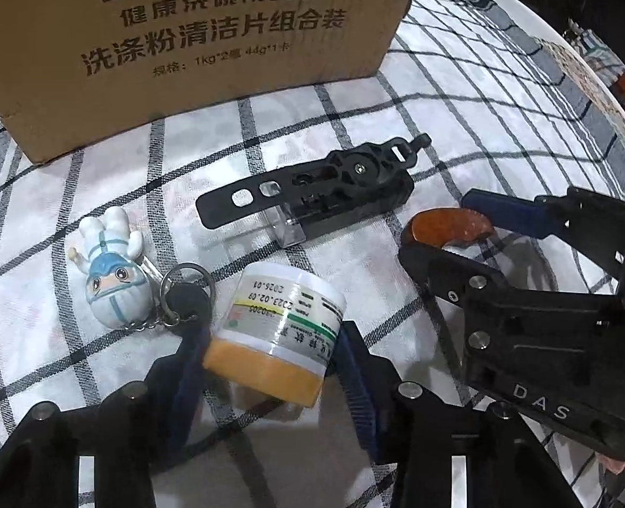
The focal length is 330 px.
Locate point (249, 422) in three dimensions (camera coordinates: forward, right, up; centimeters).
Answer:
(11.3, -2.3, -6.6)

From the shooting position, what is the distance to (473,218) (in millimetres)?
158

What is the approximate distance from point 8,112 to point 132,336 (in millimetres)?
122

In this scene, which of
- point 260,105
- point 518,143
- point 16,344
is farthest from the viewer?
point 518,143

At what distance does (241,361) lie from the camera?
87 millimetres

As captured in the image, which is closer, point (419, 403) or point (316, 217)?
point (419, 403)

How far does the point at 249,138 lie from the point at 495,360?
0.15 meters

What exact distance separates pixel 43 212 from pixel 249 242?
0.11 meters

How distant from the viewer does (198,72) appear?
0.14 metres

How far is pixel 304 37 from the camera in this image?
146 mm

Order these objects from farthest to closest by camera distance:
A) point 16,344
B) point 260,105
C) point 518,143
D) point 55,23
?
point 518,143, point 260,105, point 16,344, point 55,23

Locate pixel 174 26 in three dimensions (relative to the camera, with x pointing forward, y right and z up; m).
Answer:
(0.106, -0.056, 0.098)

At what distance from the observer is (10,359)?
95 mm

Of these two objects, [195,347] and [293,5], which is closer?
[195,347]

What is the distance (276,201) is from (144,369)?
84 millimetres

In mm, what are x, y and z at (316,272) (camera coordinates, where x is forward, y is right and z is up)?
(142, 2, -8)

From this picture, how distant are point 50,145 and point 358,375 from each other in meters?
0.18

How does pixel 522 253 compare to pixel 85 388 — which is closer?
pixel 85 388

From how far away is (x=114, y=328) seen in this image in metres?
0.10

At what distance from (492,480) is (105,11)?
0.19 metres

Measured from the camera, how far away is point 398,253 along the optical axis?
0.476 ft

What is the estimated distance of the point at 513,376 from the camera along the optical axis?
0.07m

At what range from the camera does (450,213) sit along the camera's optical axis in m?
0.16
